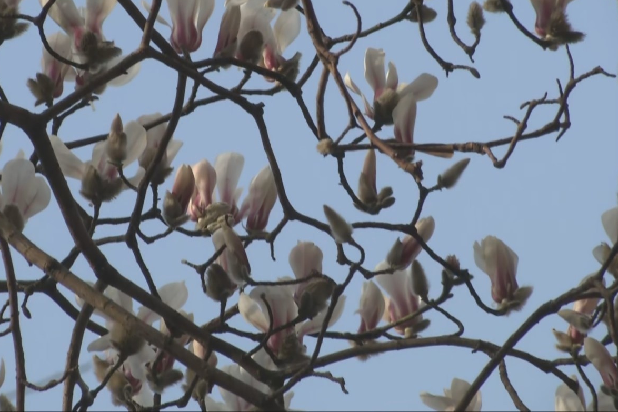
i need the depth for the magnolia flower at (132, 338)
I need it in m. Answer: 1.25 m
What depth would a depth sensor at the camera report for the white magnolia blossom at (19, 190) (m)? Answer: 1.30 m
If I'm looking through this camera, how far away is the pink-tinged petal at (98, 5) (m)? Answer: 1.40 m
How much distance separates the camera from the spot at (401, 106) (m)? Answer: 1.33 m
